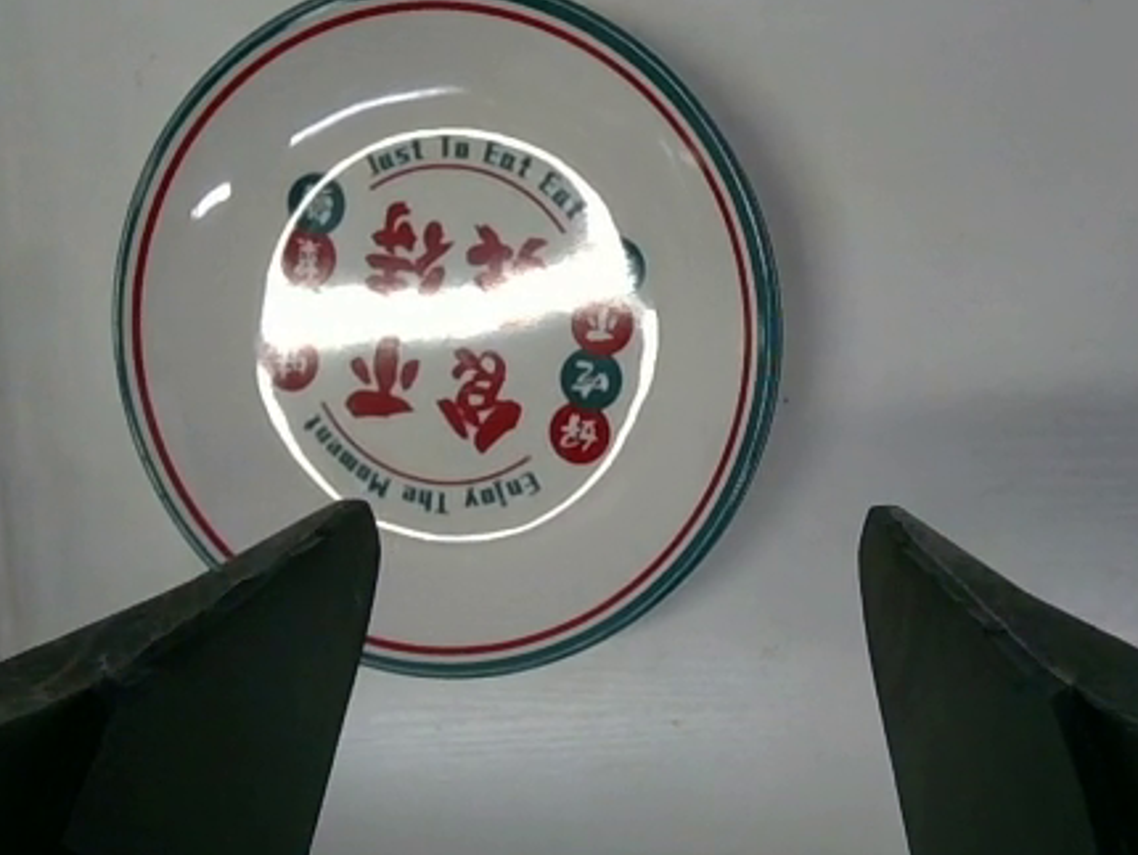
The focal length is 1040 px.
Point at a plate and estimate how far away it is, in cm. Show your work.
Location: (451, 281)
Opposite edges: (162, 138), (739, 498)
Span in the image = √((739 − 162)² + (498 − 138)²) = 680 px
Real span ≈ 19.8 cm
Depth = focal length × real span ÷ span in the image = 1040 × 19.8 ÷ 680 = 30.3 cm
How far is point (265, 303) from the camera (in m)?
0.32
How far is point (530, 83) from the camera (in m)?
0.30
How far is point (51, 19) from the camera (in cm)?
33.6
